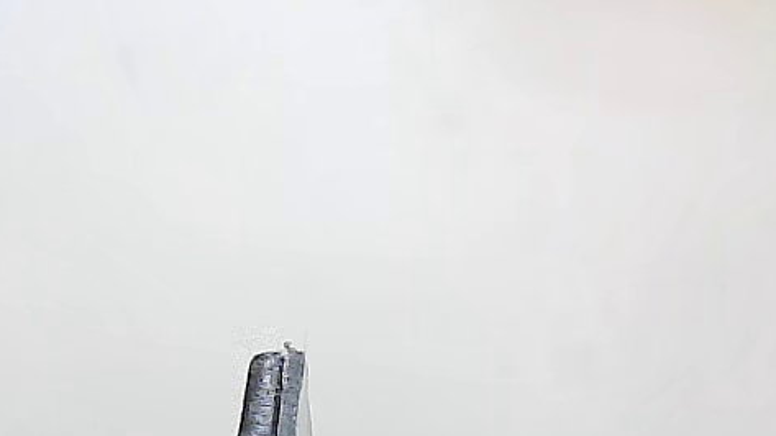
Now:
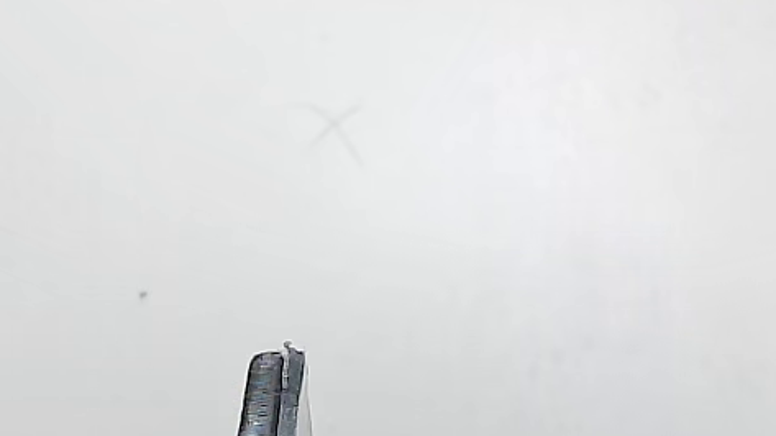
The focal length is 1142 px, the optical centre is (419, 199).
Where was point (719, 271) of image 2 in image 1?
out of view
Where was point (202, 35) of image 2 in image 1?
[328, 412]
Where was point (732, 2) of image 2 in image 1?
[755, 414]
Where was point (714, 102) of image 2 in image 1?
out of view
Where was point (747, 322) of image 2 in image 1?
out of view
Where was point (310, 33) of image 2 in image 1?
[417, 422]
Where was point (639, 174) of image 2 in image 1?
out of view
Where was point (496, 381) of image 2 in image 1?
out of view
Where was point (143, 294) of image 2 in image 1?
out of view
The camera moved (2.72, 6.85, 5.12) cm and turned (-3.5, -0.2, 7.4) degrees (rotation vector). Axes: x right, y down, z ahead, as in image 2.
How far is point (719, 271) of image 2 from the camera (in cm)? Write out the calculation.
Same point in image 1: out of view, so can't triangulate
Depth ≈ 20.4 cm
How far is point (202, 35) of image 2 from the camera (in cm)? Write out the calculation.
Same point in image 1: (328, 412)
Lens distortion: small
Without the rotation = (328, 412) rotated by (3.5, 0.2, -7.4) degrees = (356, 350)
Parallax in y = 350 - 35 = 315 px
Pixels from centre = 350 - 199 = 151 px
Depth = (focal length · move down - pixels from centre · move ahead) / parallax = (1142 · 6.85 - 151 · 5.12) / 315 = (7822.7 - 773.12) / 315 = 7049.58 / 315 = 22.4 cm
